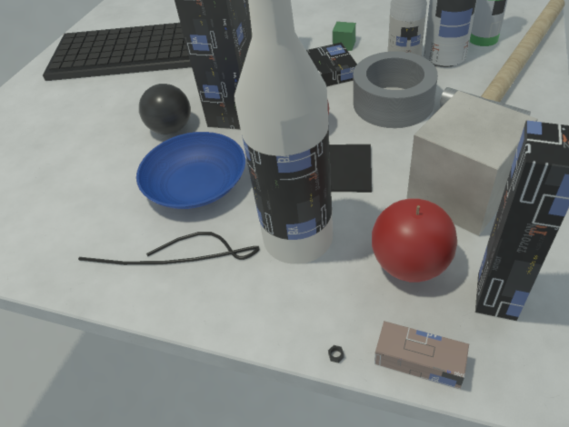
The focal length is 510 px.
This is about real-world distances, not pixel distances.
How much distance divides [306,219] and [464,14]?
405 millimetres

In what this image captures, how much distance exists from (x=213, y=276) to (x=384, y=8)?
1.981 feet

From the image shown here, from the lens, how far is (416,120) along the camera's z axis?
2.145ft

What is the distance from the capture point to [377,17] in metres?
0.858

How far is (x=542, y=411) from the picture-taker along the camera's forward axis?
1.332 feet

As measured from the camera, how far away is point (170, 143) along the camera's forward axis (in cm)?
64.0

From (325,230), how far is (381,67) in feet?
0.980

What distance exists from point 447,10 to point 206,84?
0.339 m

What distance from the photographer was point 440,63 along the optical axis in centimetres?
73.2

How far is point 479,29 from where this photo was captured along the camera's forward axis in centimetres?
75.3

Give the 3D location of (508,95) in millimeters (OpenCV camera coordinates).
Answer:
(308, -162, 682)

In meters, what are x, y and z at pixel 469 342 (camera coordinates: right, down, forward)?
(0.166, 0.115, 0.452)

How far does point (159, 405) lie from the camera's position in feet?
4.123

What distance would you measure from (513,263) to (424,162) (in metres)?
0.149

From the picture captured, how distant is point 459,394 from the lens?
0.422m

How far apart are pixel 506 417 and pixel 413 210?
186 millimetres

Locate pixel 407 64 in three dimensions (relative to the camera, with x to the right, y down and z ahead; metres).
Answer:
(0.168, -0.204, 0.683)

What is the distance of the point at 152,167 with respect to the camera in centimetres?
62.4
